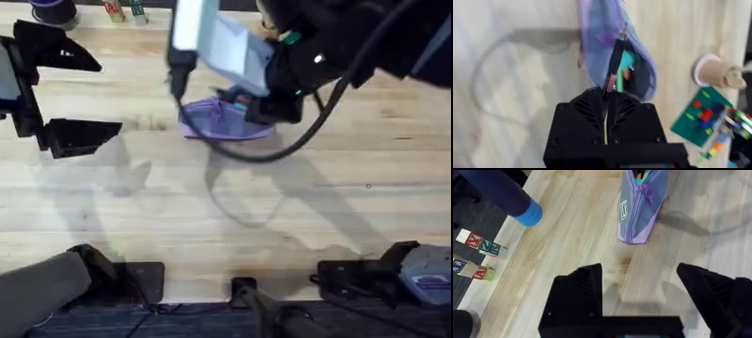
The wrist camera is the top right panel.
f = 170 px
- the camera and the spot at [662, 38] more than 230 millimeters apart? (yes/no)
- yes
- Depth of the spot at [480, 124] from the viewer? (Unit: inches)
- 11.9 inches
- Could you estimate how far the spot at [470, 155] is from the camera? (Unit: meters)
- 0.313 meters
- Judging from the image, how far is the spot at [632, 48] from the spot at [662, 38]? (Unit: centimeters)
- 10.2 centimeters
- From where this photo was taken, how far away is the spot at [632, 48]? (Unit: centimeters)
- 30.6 centimeters
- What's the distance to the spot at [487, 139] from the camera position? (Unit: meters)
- 0.315 meters
